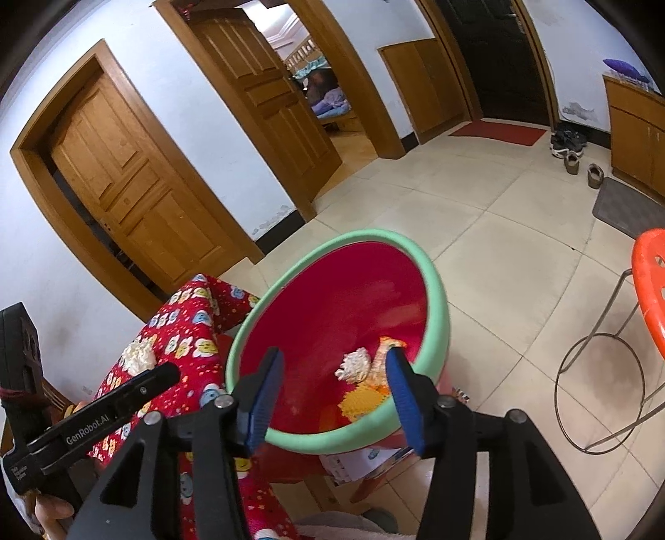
1. What's the depth to the surface at 183,251, in mm? Return JSON.
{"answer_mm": 1625}
2. How far into the scene is the surface at 485,159, counting from the camera, in mm? Return JSON.
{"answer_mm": 1235}
3. Work out whether the surface at 294,451 or the surface at 208,111 is the more distant one. Return JSON.
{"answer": "surface at 208,111"}
4. Find the real distance, not the image one, between the surface at 469,376 and the surface at 326,274. In mm, please. Return JSON.
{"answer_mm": 526}
5. What distance is the surface at 326,274 from the camera at, in mm? Return JSON.
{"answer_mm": 343}
6. how far is the surface at 485,159 from the surface at 183,251 in real life
In mm, please. Return JSON.
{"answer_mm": 2152}
